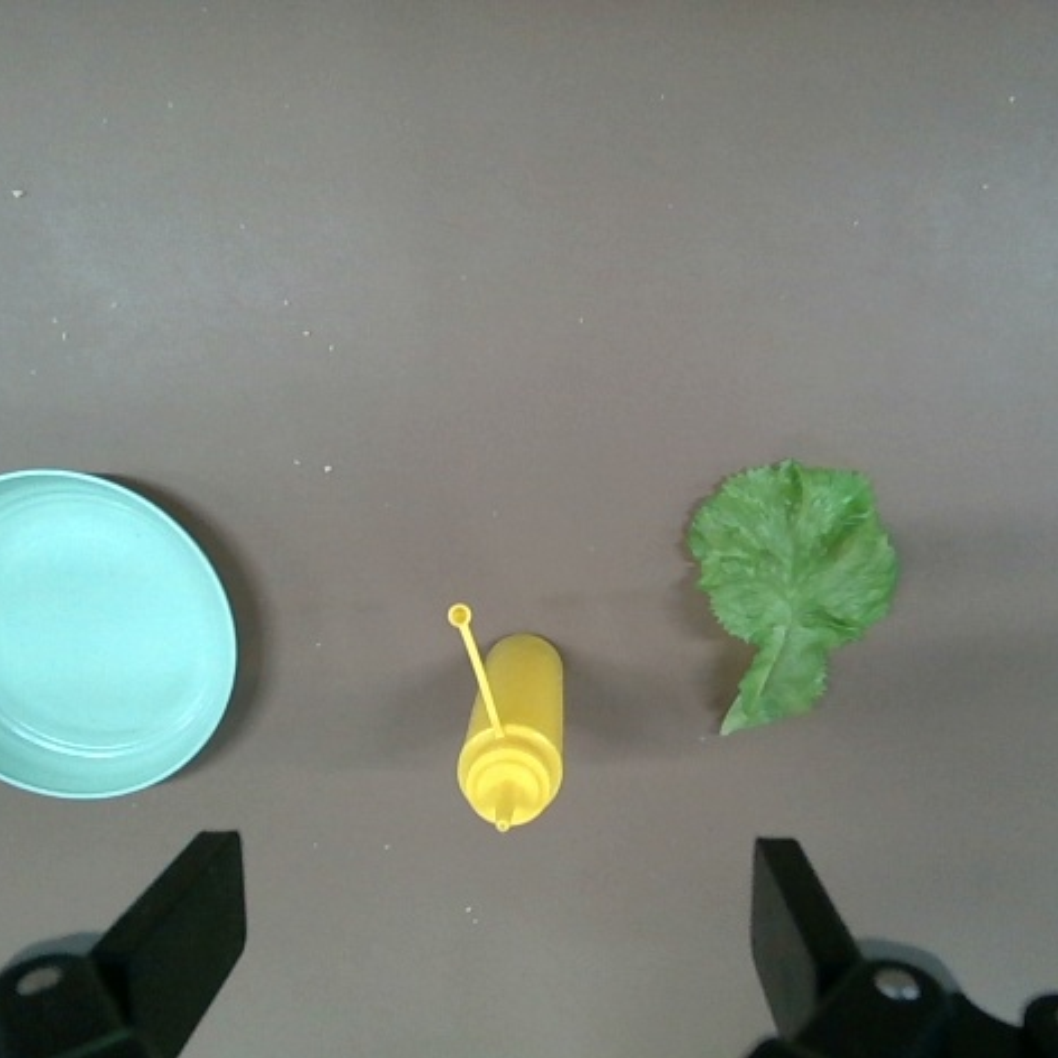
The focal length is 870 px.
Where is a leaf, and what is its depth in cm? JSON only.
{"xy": [790, 543], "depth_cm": 50.1}
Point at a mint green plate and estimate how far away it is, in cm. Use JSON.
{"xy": [61, 622], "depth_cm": 51.5}
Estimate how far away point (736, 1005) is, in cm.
57.2
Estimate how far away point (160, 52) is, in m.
0.460
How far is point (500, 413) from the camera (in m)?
0.497
